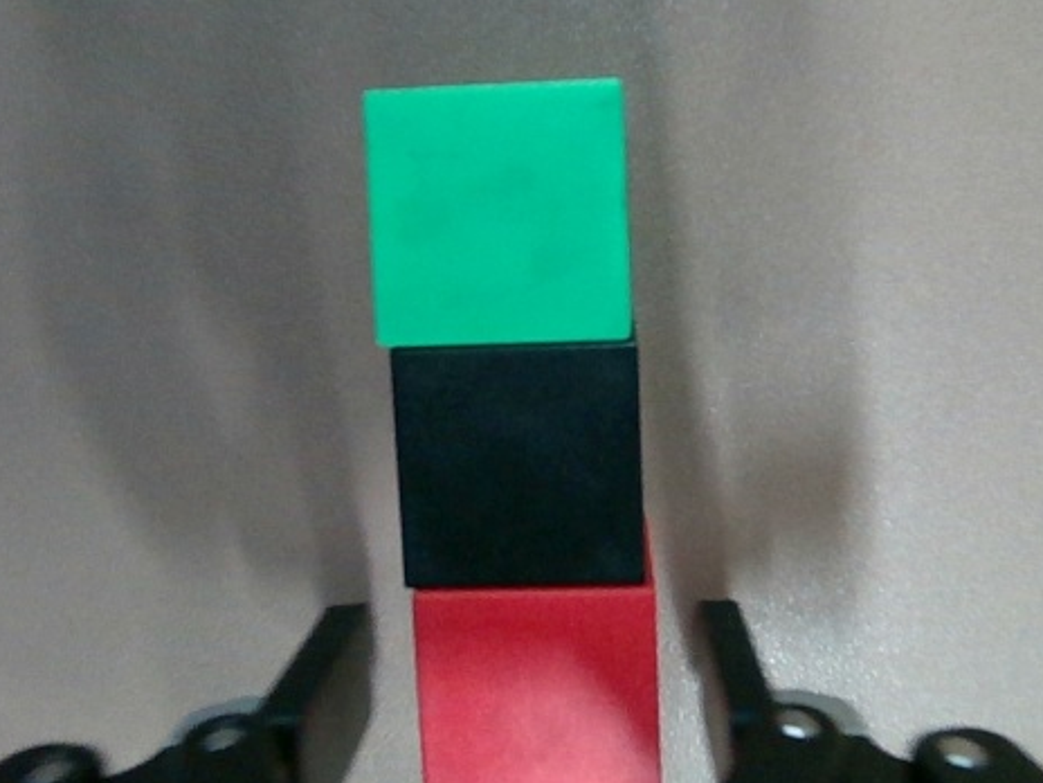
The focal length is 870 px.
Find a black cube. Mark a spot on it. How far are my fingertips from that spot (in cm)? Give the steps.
Where the fingertips would meet: pixel (532, 640), depth ≈ 16.4 cm
Black cube: pixel (520, 462), depth ≈ 11.4 cm
Forward = object depth - fingertip depth = 11.4 - 16.4 = -5.0 cm
Right of the fingertips ≈ 0.2 cm
Down from the fingertips ≈ -4.2 cm
Straight-line distance = sqrt(forward^2 + right^2 + down^2) = sqrt((-5.0)^2 + 0.2^2 + (-4.2)^2) = 6.5 cm
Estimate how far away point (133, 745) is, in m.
0.162
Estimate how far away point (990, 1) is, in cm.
14.4
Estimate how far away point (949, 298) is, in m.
0.148
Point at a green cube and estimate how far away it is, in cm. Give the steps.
Pixel: (497, 212)
Edges: (492, 85), (504, 343)
Apparent size = sqrt((504 - 492)^2 + (343 - 85)^2) = 258 px
True size ≈ 3.2 cm
Distance from the camera = focal length * true size / apparent size = 870 * 3.2 / 258 = 10.8 cm
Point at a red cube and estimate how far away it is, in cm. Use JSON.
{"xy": [538, 700], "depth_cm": 11.7}
